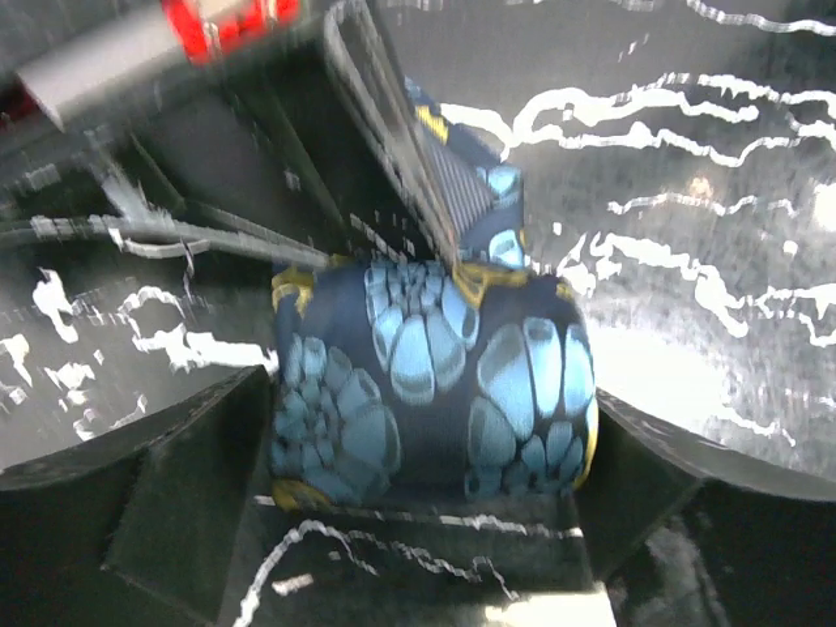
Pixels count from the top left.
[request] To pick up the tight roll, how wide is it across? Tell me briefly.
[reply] Close to 0.067 m.
